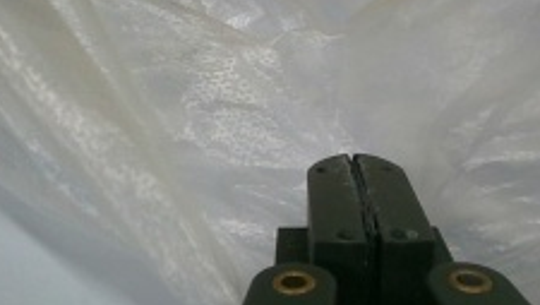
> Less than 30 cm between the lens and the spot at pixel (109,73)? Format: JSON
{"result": true}
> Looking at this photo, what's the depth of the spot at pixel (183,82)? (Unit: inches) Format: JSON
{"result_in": 5.5}
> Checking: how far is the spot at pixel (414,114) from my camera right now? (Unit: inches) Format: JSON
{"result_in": 4.8}
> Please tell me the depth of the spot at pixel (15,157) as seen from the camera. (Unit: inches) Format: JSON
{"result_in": 5.4}
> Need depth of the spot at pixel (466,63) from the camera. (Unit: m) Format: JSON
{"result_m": 0.132}
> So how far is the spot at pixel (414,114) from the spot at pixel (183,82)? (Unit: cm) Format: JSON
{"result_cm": 6.0}
